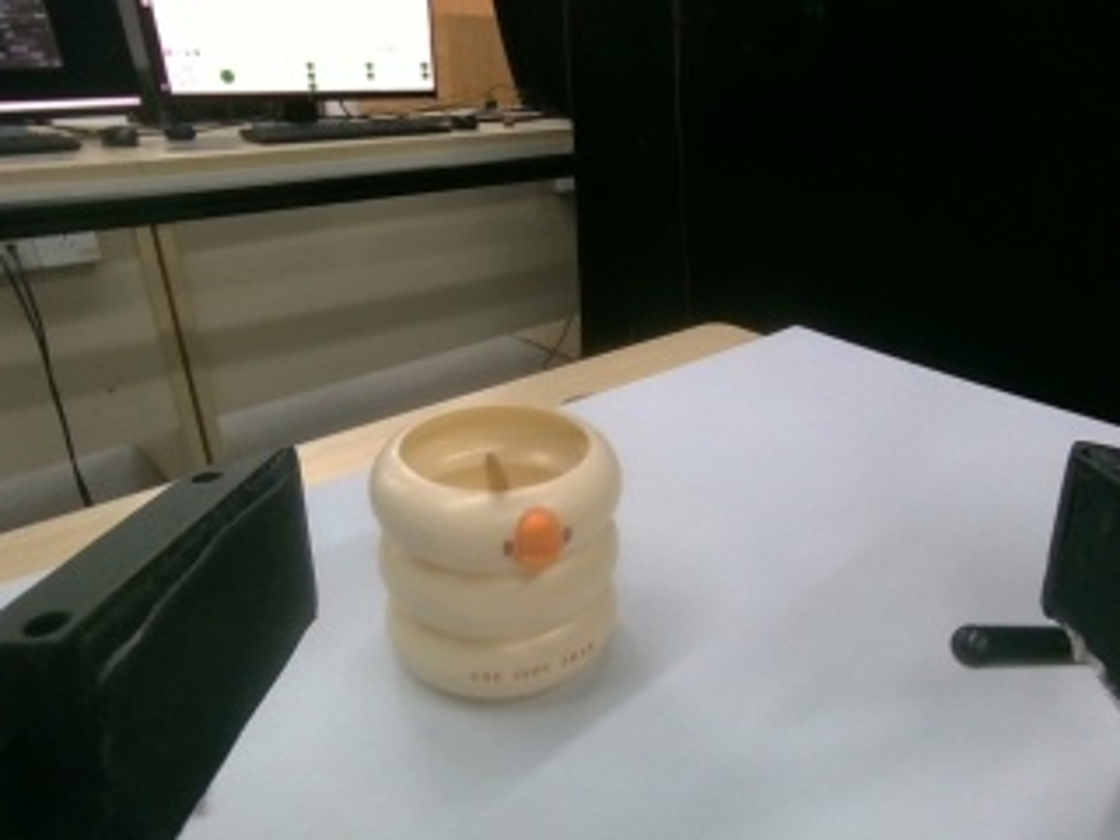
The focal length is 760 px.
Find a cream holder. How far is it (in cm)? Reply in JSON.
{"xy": [495, 481], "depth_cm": 27.3}
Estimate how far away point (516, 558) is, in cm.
27.5
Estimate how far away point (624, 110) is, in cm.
142.5
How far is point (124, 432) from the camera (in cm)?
136.9
